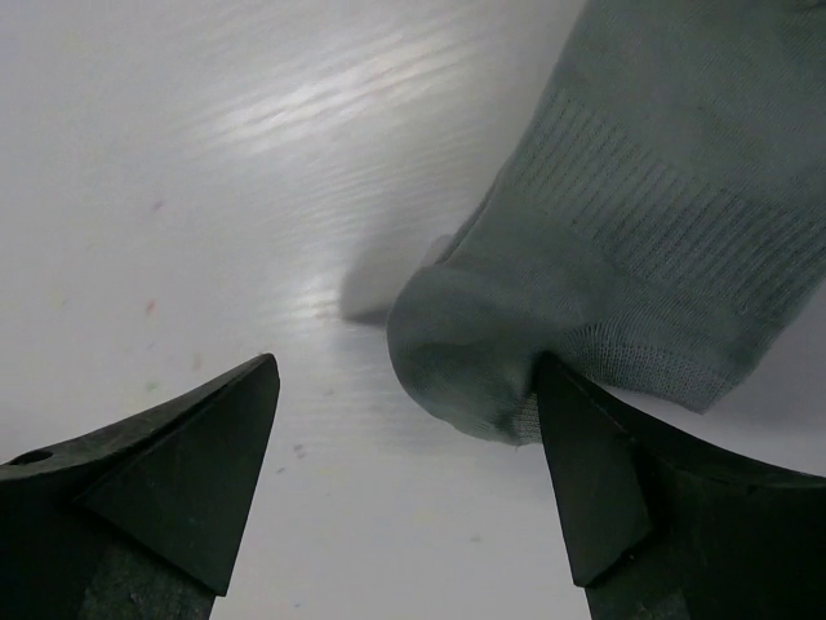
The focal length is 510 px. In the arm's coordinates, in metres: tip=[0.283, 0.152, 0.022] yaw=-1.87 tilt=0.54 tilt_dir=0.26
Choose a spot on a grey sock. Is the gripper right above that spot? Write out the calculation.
Grey sock: at (645, 220)
Where the gripper would land: (408, 366)
Offset right in the picture ≈ 0.059 m
Offset up in the picture ≈ 0.047 m
Picture right, in the arm's axes = (cos(yaw), sin(yaw)) = (cos(-1.87), sin(-1.87)) = (-0.295, -0.956)
Picture up, in the arm's axes = (-sin(yaw), cos(yaw)) = (0.956, -0.295)
Move = offset right * picture right + offset up * picture up = 0.059 * (-0.295, -0.956) + 0.047 * (0.956, -0.295) = (0.028, -0.070) m
New position = tip + move = (0.283, 0.152) + (0.028, -0.070) = (0.311, 0.082) m
Length of the move = sqrt(0.028^2 + (-0.070)^2) = 0.075 m
Lined up (within 0.02 m)? 0.075 >= 0.02, so no
